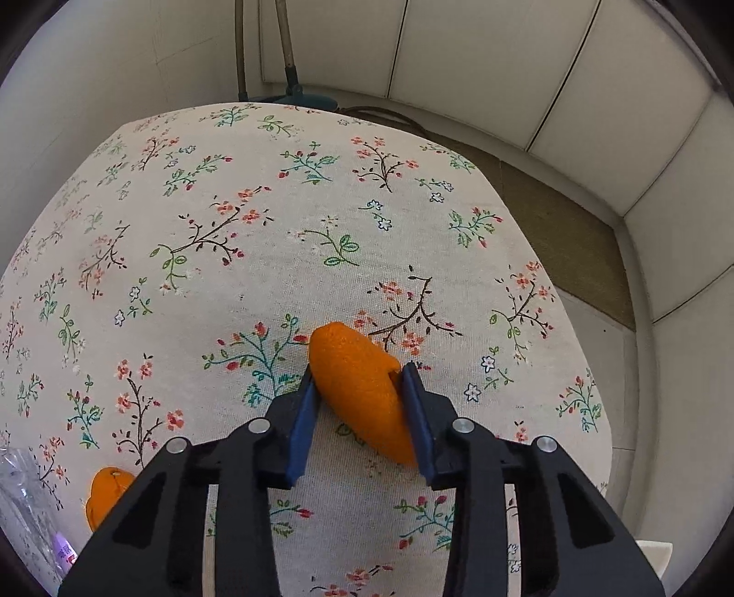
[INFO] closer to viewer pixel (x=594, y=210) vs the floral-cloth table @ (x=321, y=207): The floral-cloth table @ (x=321, y=207).
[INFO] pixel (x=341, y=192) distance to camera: 6.6 inches.
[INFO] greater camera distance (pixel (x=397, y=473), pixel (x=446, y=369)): Pixel (x=446, y=369).
